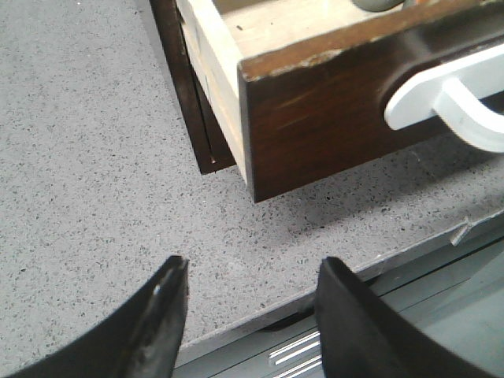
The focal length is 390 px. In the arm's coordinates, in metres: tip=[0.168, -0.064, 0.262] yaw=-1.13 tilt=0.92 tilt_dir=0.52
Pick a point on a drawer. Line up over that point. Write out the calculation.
Drawer: at (298, 75)
Spot straight below the gripper: (267, 356)
Error right in the image ≈ 0.015 m
Error up in the image ≈ 0.054 m
Image right, in the arm's axes = (cos(yaw), sin(yaw)) = (cos(-1.13), sin(-1.13)) = (0.427, -0.904)
Image up, in the arm's axes = (-sin(yaw), cos(yaw)) = (0.904, 0.427)
Move = error right * image right + error up * image up = 0.015 * (0.427, -0.904) + 0.054 * (0.904, 0.427) = (0.055, 0.009) m
Target = tip + move = (0.168, -0.064) + (0.055, 0.009) = (0.223, -0.055) m
Length of the move = sqrt(0.055^2 + 0.009^2) = 0.056 m
Lined up already (within 0.02 m)? 0.056 >= 0.02, so no
